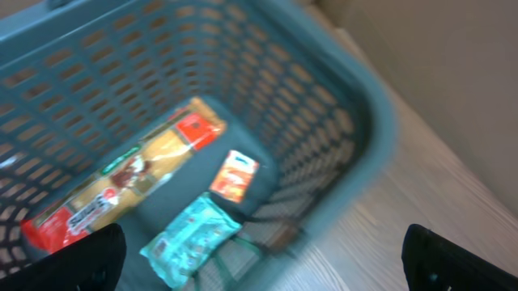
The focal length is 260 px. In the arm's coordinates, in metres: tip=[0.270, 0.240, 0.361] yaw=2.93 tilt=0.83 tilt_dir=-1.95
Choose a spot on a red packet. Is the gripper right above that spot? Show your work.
Red packet: pixel (239, 166)
Where the gripper would land: (219, 242)
Gap right in the image ~ 0.026 m
Gap up in the image ~ 0.117 m
Image right, in the arm's axes = (cos(yaw), sin(yaw)) = (cos(2.93), sin(2.93)) = (-0.978, 0.210)
Image up, in the arm's axes = (-sin(yaw), cos(yaw)) = (-0.210, -0.978)
Move = gap right * image right + gap up * image up = 0.026 * (-0.978, 0.210) + 0.117 * (-0.210, -0.978) = (-0.050, -0.109) m
New position = tip + move = (0.270, 0.240) + (-0.050, -0.109) = (0.220, 0.131) m
Length of the move = sqrt((-0.050)**2 + (-0.109)**2) = 0.120 m
Lined up (within 0.02 m)? 0.120 >= 0.02, so no
